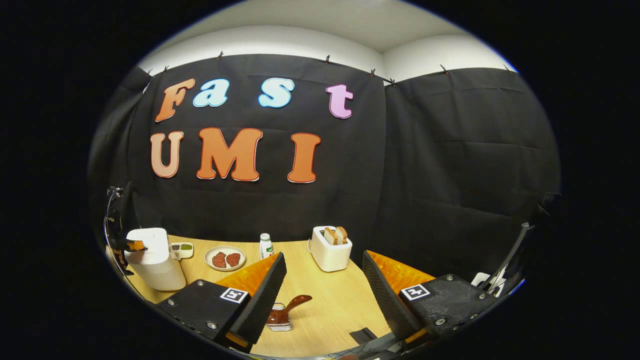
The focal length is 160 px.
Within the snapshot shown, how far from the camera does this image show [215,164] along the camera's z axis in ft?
2.24

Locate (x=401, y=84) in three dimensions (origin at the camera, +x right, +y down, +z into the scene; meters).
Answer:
(0.632, -0.885, 0.910)

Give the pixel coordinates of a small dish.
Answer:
[182,248]

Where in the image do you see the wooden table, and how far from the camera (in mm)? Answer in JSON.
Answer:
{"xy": [330, 299], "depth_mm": 379}

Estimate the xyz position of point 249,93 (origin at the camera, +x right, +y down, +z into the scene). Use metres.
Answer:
(-0.391, -0.554, 0.674)

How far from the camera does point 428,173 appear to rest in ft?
2.53

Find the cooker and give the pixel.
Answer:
[155,262]

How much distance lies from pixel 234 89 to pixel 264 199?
72.2 centimetres

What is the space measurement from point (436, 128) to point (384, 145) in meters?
0.40

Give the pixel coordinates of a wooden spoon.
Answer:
(292, 303)

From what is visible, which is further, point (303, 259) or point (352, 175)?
point (352, 175)

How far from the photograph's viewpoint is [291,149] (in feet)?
2.63

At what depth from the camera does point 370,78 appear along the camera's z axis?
0.95 meters

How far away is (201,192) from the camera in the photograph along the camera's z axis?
677 millimetres

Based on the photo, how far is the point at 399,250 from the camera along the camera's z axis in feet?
2.76

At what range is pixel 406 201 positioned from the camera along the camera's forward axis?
872 millimetres

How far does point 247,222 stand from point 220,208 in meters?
0.18

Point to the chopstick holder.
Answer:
(280, 322)

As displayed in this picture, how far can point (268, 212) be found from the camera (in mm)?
814

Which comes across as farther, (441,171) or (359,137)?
(359,137)

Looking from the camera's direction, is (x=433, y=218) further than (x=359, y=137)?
No

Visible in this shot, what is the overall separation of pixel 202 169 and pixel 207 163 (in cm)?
4.5

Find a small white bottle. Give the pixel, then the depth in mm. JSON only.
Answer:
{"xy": [266, 245], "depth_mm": 504}
